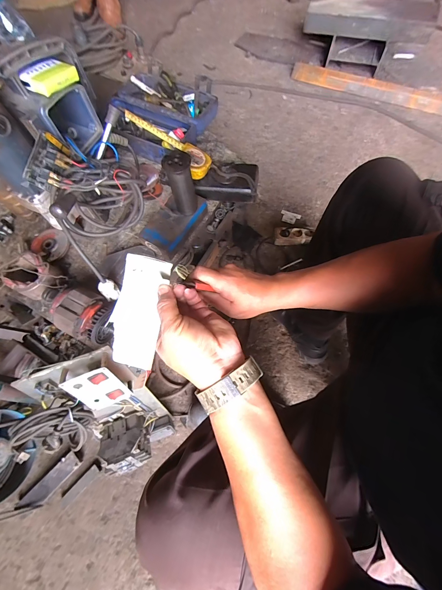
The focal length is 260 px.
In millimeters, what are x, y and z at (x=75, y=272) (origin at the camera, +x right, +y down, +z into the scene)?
(-338, -52, 600)

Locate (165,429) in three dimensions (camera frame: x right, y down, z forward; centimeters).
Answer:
(-15.0, 36.2, 69.7)

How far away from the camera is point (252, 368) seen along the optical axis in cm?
27.8

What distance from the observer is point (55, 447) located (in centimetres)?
49.4

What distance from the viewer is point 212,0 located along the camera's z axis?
59.14 inches

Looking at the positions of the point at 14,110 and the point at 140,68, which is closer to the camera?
the point at 14,110

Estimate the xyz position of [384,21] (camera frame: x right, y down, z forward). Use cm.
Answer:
(69.9, -116.3, 110.4)

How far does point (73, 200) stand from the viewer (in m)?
0.459

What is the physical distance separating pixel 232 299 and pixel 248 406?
0.148 m

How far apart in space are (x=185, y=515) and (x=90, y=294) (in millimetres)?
396

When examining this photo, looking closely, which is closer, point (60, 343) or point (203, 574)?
point (203, 574)

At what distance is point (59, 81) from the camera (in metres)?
0.423

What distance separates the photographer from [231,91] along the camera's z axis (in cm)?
123.3

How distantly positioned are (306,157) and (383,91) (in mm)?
479

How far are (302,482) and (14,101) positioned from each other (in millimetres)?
664

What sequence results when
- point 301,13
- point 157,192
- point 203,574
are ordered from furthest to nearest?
point 301,13
point 157,192
point 203,574

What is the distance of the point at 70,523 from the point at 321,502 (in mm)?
747

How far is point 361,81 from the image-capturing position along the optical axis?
115.9 cm

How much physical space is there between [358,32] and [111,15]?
47.00 inches

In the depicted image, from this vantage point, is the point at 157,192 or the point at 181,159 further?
the point at 157,192

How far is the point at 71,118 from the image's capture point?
0.529 meters

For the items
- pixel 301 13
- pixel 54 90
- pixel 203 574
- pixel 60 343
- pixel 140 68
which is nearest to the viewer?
pixel 203 574

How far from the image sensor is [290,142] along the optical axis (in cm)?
111.4
